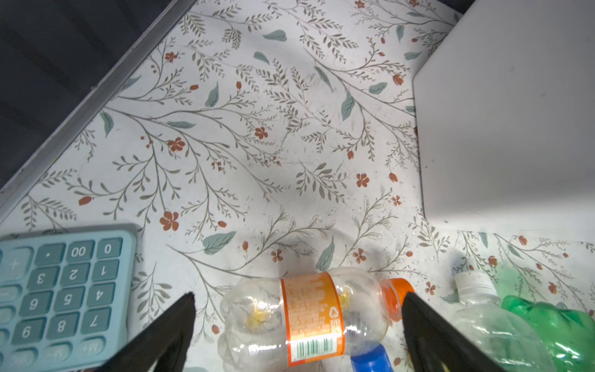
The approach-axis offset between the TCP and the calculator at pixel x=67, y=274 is 6.1 cm.
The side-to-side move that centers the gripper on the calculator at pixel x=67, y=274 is 18.4 cm to the left.
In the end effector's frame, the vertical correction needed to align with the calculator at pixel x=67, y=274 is 4.7 cm down.
